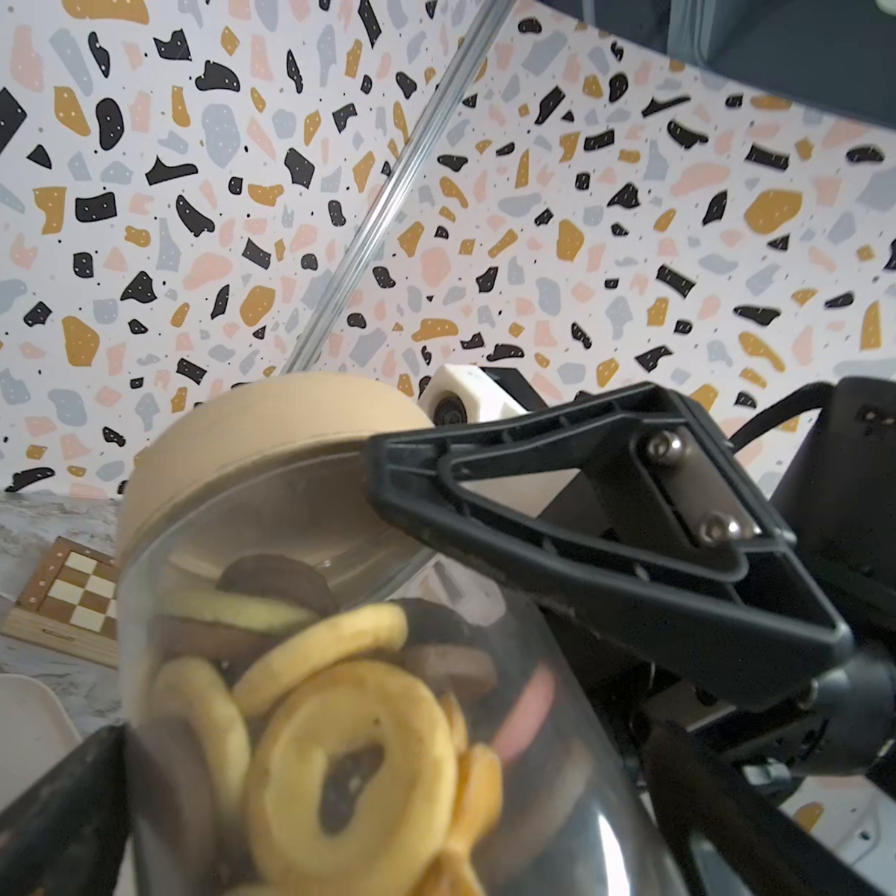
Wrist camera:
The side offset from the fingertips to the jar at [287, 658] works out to 1.7 cm to the left.
